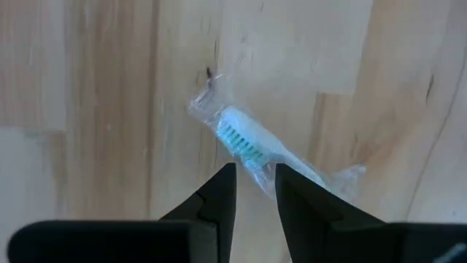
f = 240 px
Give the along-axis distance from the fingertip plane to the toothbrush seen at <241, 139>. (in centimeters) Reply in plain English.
For the fingertips to be even with the toothbrush seen at <241, 139>, the arm must advance 0.5 centimeters.
